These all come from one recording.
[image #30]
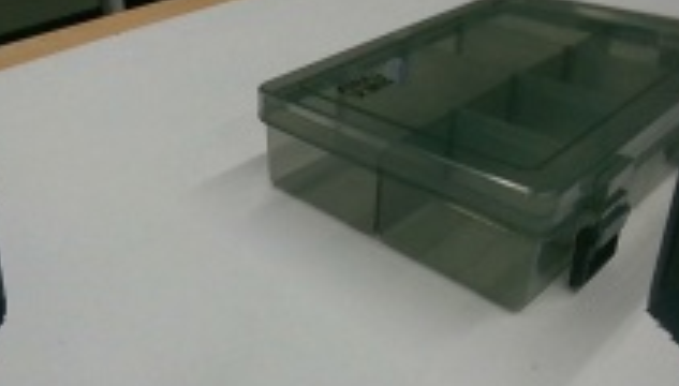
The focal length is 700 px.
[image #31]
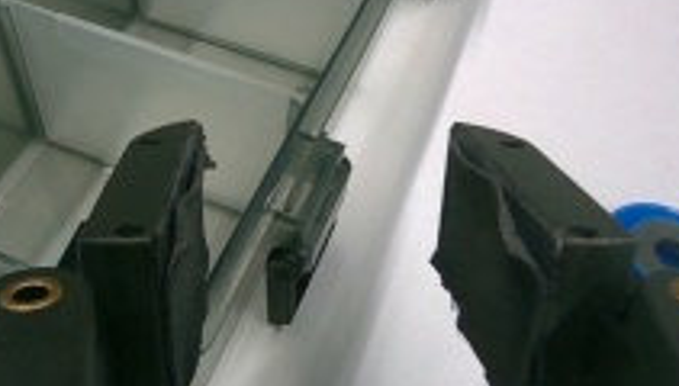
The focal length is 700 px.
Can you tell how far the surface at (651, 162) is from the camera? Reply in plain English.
That's 18.3 centimeters.
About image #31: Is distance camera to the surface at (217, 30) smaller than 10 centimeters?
Nope.
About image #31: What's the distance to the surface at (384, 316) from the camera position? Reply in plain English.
I'd estimate 14.6 centimeters.
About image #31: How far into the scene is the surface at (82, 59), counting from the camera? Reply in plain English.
Close to 13.3 centimeters.
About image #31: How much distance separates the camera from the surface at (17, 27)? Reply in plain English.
Depth: 13.3 centimeters.
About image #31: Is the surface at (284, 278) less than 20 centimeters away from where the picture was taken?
Yep.
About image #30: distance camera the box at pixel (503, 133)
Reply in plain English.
The depth is 27.7 centimeters.
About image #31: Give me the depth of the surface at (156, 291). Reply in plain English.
Roughly 6.5 centimeters from the viewpoint.
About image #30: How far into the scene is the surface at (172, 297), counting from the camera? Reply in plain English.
Its depth is about 24.7 centimeters.
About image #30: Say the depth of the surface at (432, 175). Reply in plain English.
Approximately 24.3 centimeters.
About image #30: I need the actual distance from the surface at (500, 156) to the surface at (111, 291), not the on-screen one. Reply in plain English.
Roughly 15.6 centimeters.
